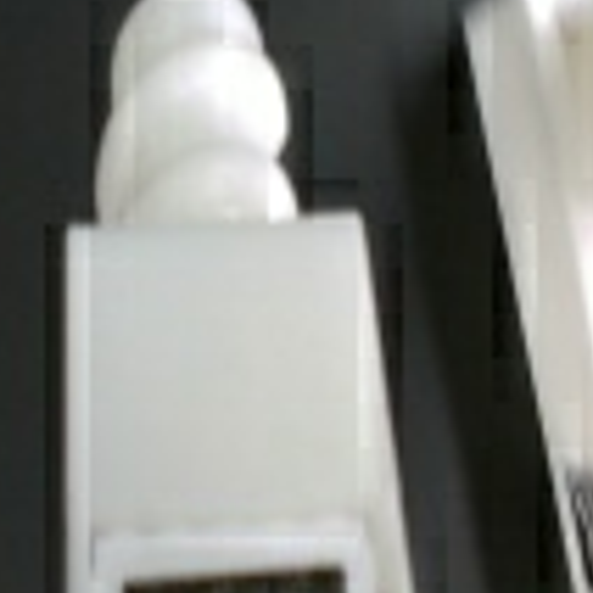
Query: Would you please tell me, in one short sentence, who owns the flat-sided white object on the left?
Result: I can't tell from the photo who owns it.
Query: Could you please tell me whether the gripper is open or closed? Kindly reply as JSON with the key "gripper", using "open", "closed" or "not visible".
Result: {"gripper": "not visible"}
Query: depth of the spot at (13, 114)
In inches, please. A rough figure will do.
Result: around 8 inches
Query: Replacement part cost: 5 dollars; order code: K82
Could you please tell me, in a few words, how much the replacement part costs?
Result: 5 dollars
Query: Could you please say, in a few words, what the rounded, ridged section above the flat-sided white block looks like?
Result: A chunky white screw thread
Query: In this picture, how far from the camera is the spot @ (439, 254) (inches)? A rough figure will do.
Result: around 9 inches
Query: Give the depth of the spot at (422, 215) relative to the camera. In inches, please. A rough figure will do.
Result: around 9 inches
